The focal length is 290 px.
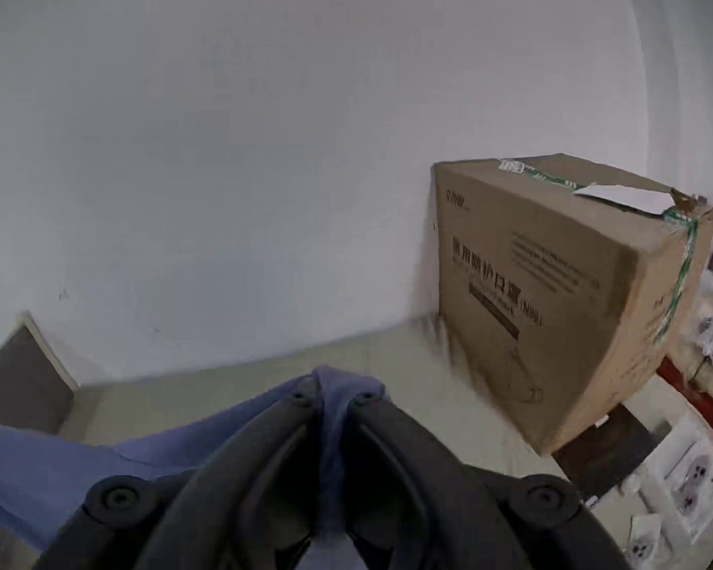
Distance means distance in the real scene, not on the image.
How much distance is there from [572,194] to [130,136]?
3.269ft

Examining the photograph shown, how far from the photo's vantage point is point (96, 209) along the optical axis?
573mm

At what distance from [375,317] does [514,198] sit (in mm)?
585

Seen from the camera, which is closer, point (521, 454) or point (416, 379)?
point (521, 454)

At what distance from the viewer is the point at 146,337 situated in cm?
79.8

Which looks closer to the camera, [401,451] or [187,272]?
[401,451]

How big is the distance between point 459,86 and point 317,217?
0.537m

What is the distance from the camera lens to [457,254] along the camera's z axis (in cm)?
77.7

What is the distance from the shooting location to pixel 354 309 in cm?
92.0

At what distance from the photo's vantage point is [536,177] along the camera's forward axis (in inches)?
22.40

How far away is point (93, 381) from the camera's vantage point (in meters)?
0.828

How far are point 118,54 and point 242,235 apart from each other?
1.982 ft

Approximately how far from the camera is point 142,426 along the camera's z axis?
67.9 centimetres

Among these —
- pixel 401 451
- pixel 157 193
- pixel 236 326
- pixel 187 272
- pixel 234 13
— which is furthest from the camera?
pixel 236 326

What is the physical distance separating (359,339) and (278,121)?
2.255 feet

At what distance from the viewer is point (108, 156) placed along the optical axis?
0.521 meters

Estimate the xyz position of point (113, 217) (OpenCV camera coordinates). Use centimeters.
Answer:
(-65.7, -17.1, 60.0)

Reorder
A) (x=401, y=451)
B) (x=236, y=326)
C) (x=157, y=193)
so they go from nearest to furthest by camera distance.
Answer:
(x=401, y=451)
(x=157, y=193)
(x=236, y=326)

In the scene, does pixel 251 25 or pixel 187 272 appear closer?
pixel 251 25

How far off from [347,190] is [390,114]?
8.95 inches

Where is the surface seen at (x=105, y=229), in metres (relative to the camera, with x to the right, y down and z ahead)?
(-0.695, -0.142, 0.607)

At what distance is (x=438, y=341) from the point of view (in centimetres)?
89.0

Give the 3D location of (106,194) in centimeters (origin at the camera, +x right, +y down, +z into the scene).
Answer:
(-66.2, -22.8, 56.5)
